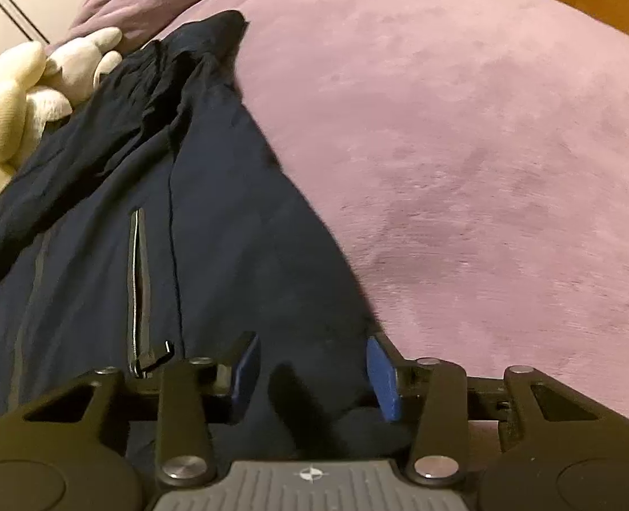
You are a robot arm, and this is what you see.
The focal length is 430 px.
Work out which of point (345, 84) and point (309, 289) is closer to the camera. point (309, 289)
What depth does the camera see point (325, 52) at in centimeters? Somewhere near 32.2 cm.
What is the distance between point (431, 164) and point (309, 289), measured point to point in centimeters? I'd say 8.6 cm.
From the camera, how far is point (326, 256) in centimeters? About 19.6 cm from the camera.
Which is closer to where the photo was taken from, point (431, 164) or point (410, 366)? That would be point (410, 366).
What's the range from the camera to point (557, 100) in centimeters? Around 18.5 cm.
